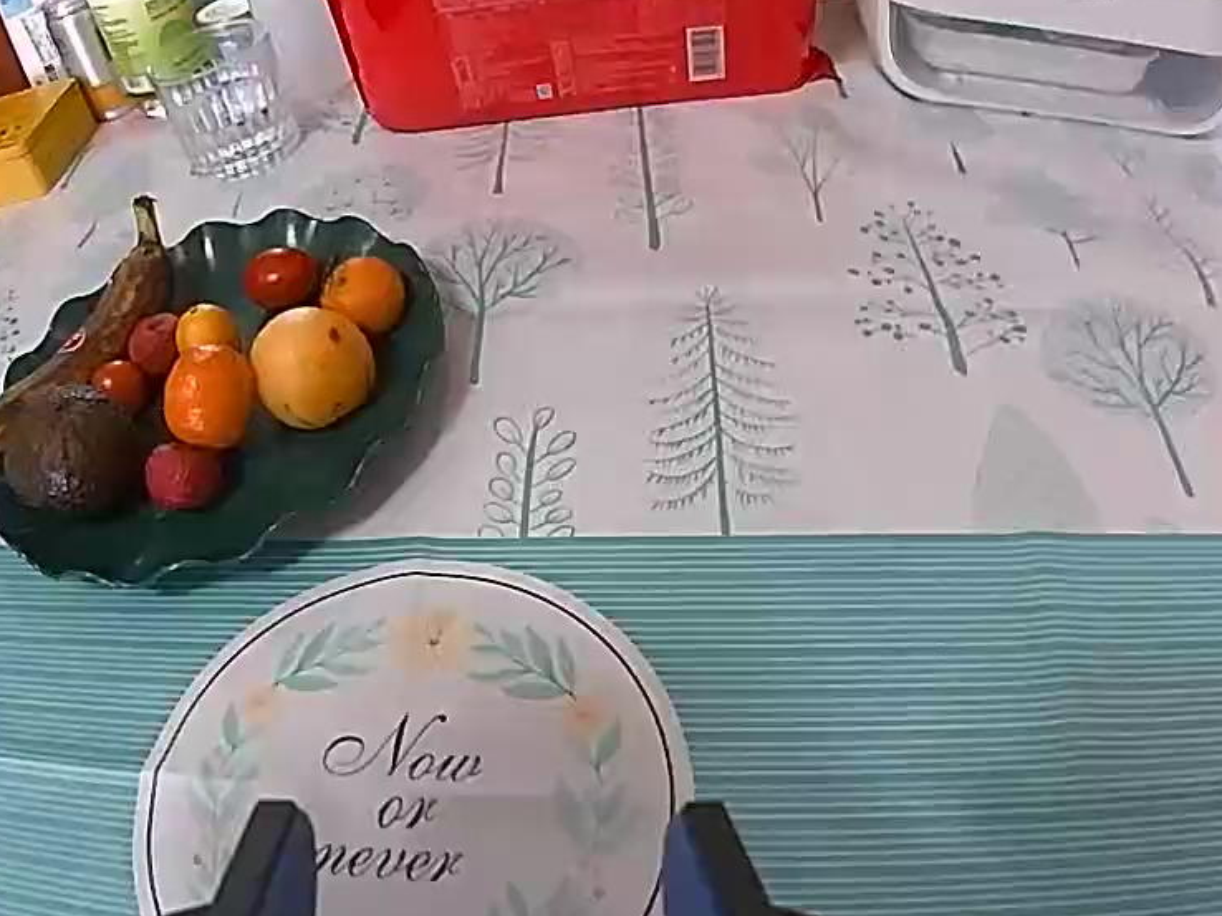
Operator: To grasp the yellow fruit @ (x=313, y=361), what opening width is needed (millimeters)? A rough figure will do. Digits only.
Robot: 53
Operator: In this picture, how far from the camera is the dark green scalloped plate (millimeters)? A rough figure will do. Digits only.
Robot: 440
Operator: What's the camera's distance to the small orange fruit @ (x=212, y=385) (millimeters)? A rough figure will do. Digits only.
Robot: 413
